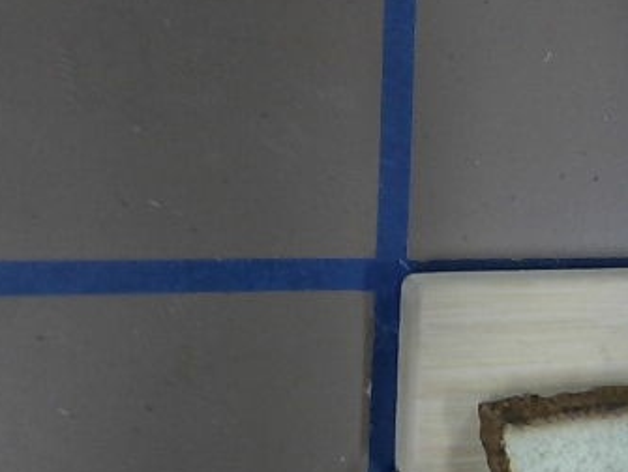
The range from the camera to the surface at 147,102 is 245mm.
Straight-line distance, the surface at 147,102 to the surface at 587,4: 136mm.
The distance between the lens and the surface at 96,319 is 249mm.
Relative to the camera, the surface at 587,4 sits at a depth of 263mm.
The distance from the surface at 96,319 to the surface at 64,439 is 35mm.
From where the picture was taken, the surface at 510,85 is about 262mm away.
